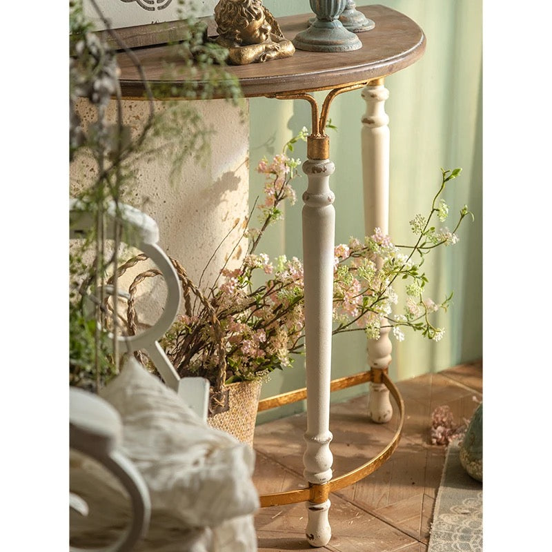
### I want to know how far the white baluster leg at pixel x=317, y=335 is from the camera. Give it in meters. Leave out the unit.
2.44

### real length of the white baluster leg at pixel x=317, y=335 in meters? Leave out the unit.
0.65

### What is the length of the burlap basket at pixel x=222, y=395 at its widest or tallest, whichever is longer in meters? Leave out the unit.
0.39

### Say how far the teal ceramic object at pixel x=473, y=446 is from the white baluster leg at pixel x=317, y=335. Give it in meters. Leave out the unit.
0.55

